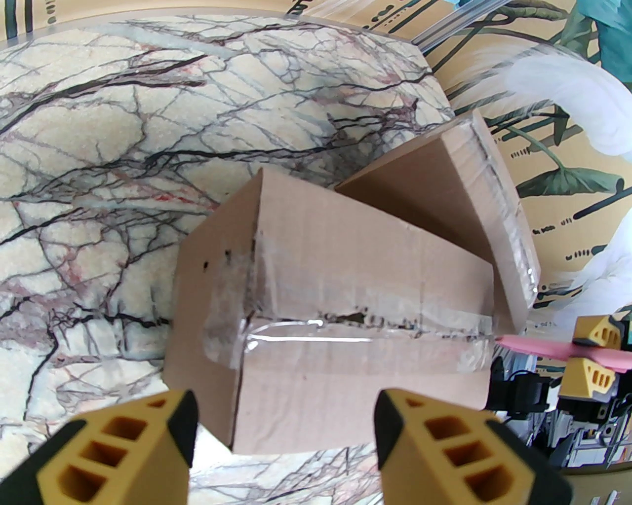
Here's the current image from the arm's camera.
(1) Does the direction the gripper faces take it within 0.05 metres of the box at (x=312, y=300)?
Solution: yes
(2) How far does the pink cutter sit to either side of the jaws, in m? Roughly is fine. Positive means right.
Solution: 0.19
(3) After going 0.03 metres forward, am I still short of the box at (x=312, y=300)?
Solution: yes
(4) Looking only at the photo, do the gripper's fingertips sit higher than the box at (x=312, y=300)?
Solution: no
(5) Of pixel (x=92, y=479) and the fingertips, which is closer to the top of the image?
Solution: the fingertips
